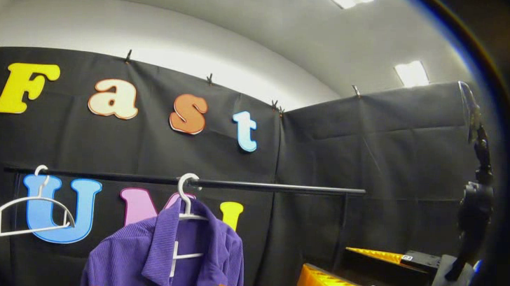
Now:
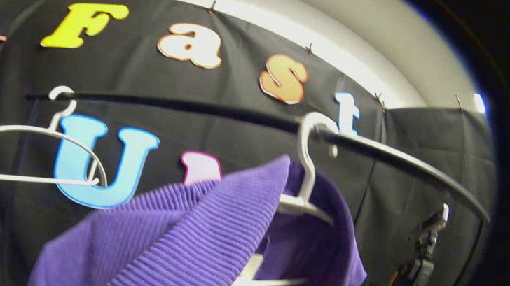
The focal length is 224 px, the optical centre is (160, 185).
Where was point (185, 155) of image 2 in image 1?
[123, 192]
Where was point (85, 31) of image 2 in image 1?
[26, 95]
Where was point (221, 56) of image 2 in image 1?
[137, 106]
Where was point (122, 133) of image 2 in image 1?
[74, 183]
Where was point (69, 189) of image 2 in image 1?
[43, 234]
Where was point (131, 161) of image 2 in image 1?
[84, 204]
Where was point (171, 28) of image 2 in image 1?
[97, 85]
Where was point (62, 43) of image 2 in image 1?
[9, 108]
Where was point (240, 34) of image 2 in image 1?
[152, 80]
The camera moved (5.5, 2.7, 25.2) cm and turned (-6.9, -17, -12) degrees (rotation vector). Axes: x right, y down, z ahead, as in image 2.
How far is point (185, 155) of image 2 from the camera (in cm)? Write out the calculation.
In image 1: (123, 192)
Lens distortion: small
With the camera's turn undone = (123, 192) rotated by (6.9, 17, 12) degrees = (192, 164)
Disparity in y = 164 - 155 = 9 px, too small to triangulate
Estimated depth ≈ 73.9 cm
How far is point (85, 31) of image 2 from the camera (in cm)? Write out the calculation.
In image 1: (26, 95)
Lens distortion: too large to triangulate
Estimated depth ≈ 69.8 cm
